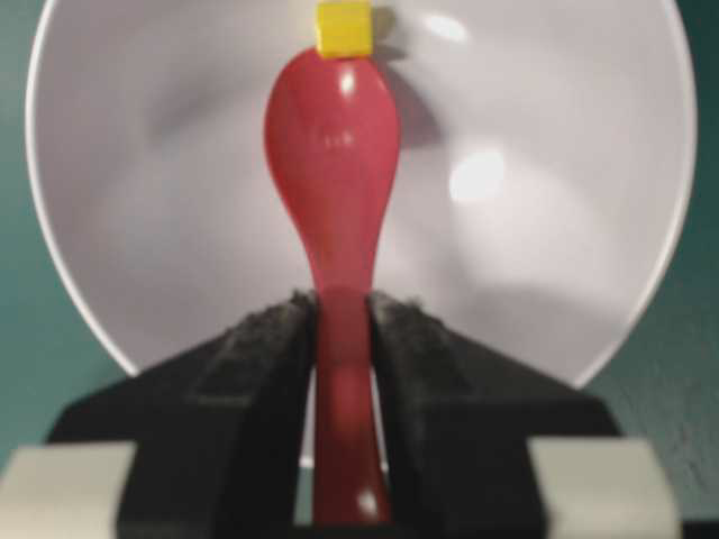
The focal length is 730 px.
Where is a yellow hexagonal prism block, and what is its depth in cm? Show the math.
Location: (344, 26)
Edge pixels: (316, 29), (373, 29)
Size in the image = 373 - 316 = 57 px
Physical size ≈ 1.4 cm
Distance from the camera = focal length * physical size / size in the image = 730 * 1.4 / 57 = 17.9 cm
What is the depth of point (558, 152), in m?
0.189
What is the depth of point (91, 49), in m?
0.179
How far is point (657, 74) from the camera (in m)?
0.154
